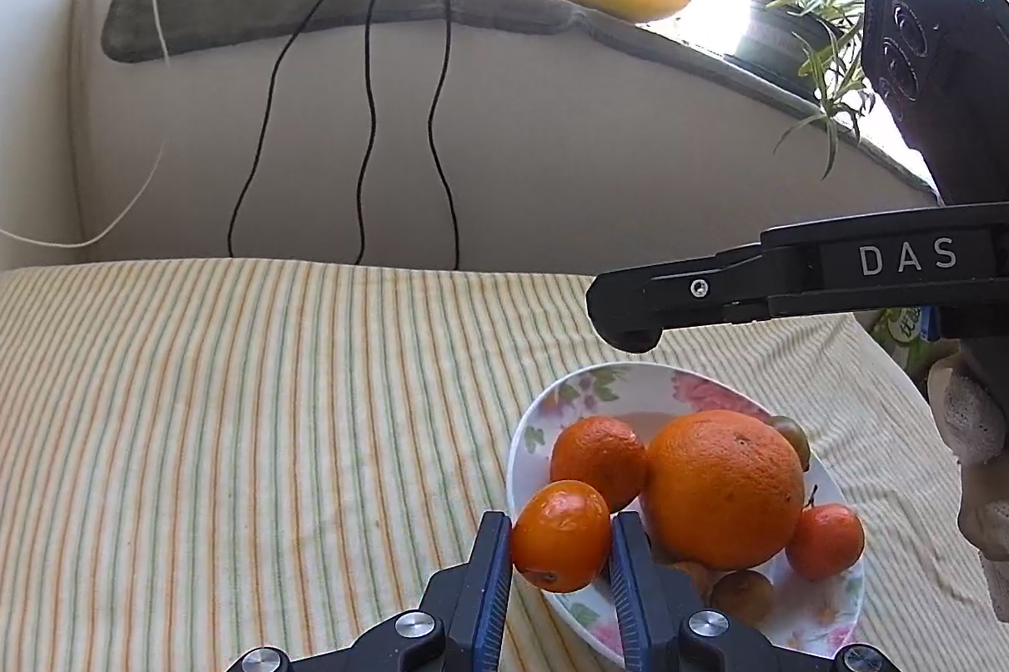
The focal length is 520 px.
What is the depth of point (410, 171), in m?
0.415
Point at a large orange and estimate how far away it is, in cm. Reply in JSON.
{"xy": [721, 497], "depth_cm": 18.3}
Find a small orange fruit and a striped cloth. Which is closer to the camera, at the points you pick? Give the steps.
Small orange fruit: at (564, 527), depth ≈ 11.8 cm
Striped cloth: at (212, 459), depth ≈ 18.5 cm
Compare the depths: 11.8 < 18.5
Closer: small orange fruit
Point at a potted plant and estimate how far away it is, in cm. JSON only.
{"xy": [814, 7], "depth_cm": 40.8}
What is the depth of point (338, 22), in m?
0.296
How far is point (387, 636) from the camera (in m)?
0.073
